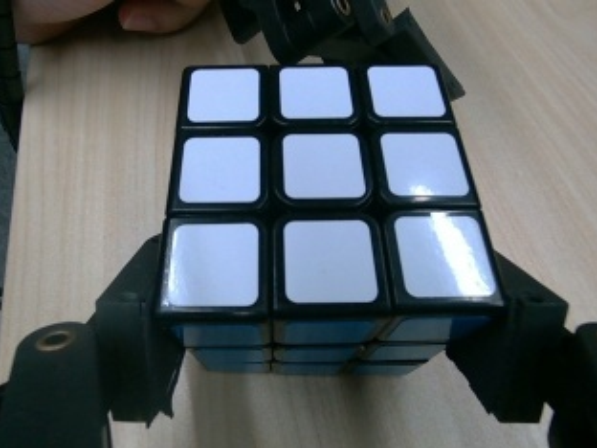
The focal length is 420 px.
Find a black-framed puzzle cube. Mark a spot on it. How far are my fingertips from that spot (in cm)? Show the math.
Where the fingertips would meet: pixel (307, 253), depth ≈ 11.2 cm
Black-framed puzzle cube: pixel (330, 272), depth ≈ 6.1 cm
Forward = object depth - fingertip depth = 6.1 - 11.2 = -5.1 cm
Right of the fingertips ≈ -0.1 cm
Down from the fingertips ≈ 0.0 cm
Total distance = sqrt(forward^2 + right^2 + down^2) = sqrt((-5.1)^2 + (-0.1)^2 + 0.0^2) = 5.1 cm
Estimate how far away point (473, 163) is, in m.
0.148
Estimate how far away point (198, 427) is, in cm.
10.8
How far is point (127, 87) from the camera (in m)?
0.163
